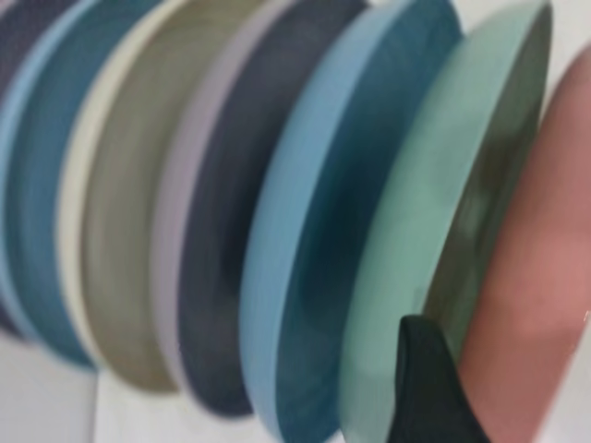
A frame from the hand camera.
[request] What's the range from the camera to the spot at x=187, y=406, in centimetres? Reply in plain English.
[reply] The estimated depth of the spot at x=187, y=406 from the camera is 44.8 cm.
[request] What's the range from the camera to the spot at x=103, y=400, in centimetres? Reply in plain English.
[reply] The estimated depth of the spot at x=103, y=400 from the camera is 48.3 cm.
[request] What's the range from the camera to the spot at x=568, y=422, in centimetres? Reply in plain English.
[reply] The estimated depth of the spot at x=568, y=422 from the camera is 34.0 cm.
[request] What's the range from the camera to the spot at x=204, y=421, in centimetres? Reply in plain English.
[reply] The estimated depth of the spot at x=204, y=421 from the camera is 44.2 cm.
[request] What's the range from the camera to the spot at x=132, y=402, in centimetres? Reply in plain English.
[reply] The estimated depth of the spot at x=132, y=402 from the camera is 47.2 cm.
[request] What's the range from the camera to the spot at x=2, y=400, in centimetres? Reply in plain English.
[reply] The estimated depth of the spot at x=2, y=400 from the camera is 51.3 cm.
